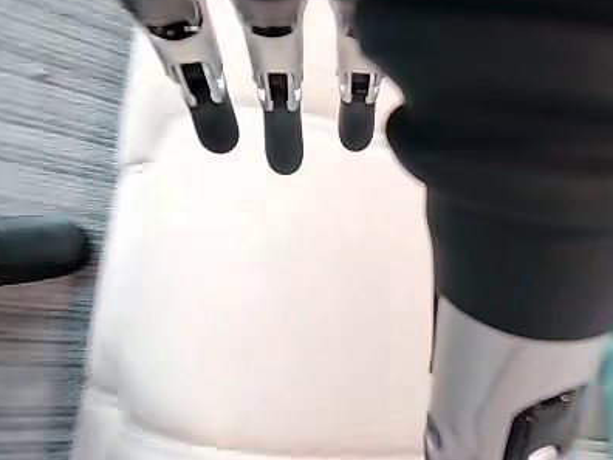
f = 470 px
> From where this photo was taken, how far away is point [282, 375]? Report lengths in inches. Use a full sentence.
From the viewpoint of this photo, point [282, 375] is 8.5 in away.
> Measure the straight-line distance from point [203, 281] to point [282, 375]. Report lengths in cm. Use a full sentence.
As the crow flies, point [203, 281] to point [282, 375] is 5.8 cm.
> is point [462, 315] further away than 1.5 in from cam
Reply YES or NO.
YES
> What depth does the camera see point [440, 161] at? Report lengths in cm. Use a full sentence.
The estimated depth of point [440, 161] from the camera is 6.9 cm.
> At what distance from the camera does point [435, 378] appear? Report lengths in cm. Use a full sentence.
From the lens, point [435, 378] is about 9.4 cm away.
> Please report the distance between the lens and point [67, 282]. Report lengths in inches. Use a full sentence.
Along the camera's viewing axis, point [67, 282] is 21.7 in out.
